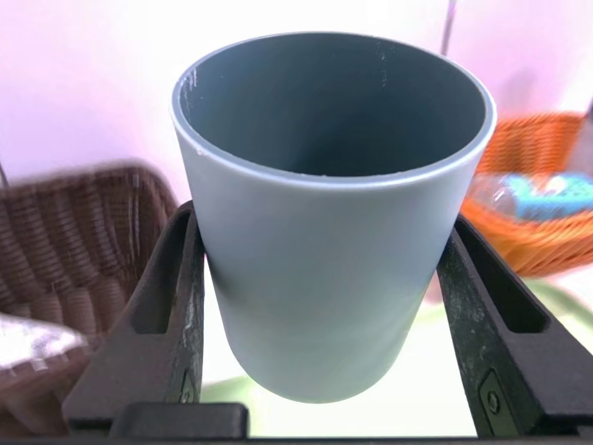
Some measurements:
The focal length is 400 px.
The surface at column 548, row 385 has a depth from the camera of 71 millimeters.
Going straight from the surface at column 548, row 385 to the surface at column 502, row 18 covers 450 millimeters.
Measured from the camera, the surface at column 83, row 206 is 318 millimeters away.
Ranking the surface at column 555, row 168 and the surface at column 117, row 206 by depth, the farther comes out as the surface at column 555, row 168.
From the viewpoint of this photo, the surface at column 351, row 197 is 68 millimeters away.
Measured point to point, the surface at column 382, row 190 and the surface at column 117, row 206 are 306 millimeters apart.
The surface at column 502, row 18 has a depth from the camera of 413 millimeters.
Measured point to point, the surface at column 351, row 197 and the surface at column 83, row 206 are 309 millimeters apart.
